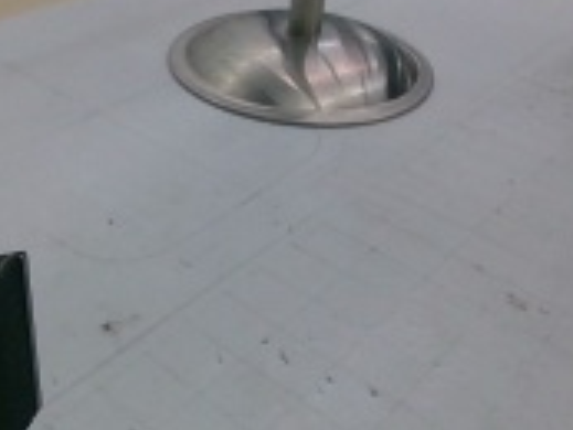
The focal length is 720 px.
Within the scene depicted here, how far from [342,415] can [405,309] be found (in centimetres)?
5.5

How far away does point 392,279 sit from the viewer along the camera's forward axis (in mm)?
270

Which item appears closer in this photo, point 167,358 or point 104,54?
point 167,358

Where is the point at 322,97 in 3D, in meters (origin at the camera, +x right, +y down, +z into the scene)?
(0.018, -0.060, 0.374)

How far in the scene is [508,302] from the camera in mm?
266

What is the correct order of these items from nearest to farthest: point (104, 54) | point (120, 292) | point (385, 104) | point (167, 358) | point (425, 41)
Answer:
point (167, 358) < point (120, 292) < point (385, 104) < point (104, 54) < point (425, 41)

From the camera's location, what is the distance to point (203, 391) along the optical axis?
218mm

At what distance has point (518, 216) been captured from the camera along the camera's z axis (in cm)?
31.1

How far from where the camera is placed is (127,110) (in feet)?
1.16

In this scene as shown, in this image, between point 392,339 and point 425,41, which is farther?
point 425,41

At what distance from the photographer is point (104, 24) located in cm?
43.9

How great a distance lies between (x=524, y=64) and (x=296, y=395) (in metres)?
0.30

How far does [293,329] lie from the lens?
24.4 centimetres

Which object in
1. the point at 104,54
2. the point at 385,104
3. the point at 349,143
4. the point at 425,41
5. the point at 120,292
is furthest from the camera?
the point at 425,41

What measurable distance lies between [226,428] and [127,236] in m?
0.10

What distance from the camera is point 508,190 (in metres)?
0.33

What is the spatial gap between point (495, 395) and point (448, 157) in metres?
0.15

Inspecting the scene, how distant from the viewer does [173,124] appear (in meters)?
0.35

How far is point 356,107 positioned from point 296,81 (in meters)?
0.04

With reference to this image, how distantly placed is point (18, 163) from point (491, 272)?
7.95 inches

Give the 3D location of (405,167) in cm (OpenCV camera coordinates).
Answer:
(5.4, -2.2, 33.6)

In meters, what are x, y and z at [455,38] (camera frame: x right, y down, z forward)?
(0.106, -0.111, 0.467)

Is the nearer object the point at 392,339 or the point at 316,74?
the point at 392,339
